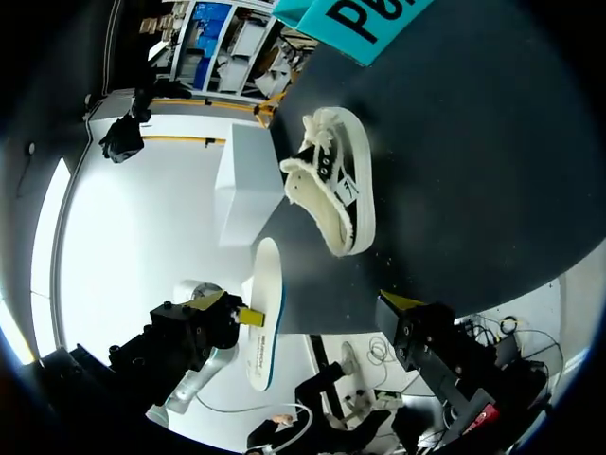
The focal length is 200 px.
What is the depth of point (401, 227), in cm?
25.3
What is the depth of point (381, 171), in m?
0.28
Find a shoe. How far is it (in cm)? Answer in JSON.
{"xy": [329, 180], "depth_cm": 25.9}
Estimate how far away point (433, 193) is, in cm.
20.9
